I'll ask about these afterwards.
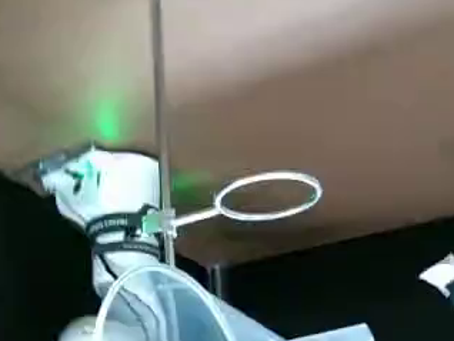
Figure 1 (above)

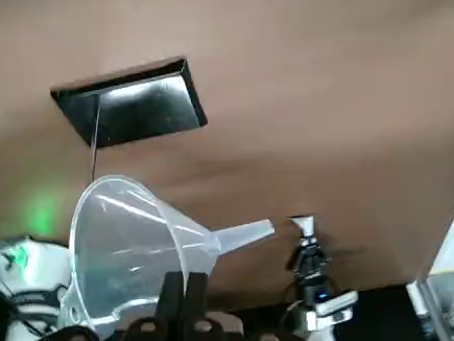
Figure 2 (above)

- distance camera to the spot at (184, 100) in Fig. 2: 61.7 centimeters
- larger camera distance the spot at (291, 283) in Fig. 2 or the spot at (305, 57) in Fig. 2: The spot at (291, 283) in Fig. 2
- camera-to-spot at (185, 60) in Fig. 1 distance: 78.8 centimeters
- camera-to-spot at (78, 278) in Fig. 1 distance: 109.5 centimeters
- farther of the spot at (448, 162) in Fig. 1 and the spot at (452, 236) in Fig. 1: The spot at (452, 236) in Fig. 1
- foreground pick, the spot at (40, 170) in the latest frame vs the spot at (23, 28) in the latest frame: The spot at (23, 28) in the latest frame
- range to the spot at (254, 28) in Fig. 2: 53.8 centimeters
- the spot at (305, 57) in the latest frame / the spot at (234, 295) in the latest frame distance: 95.6 centimeters
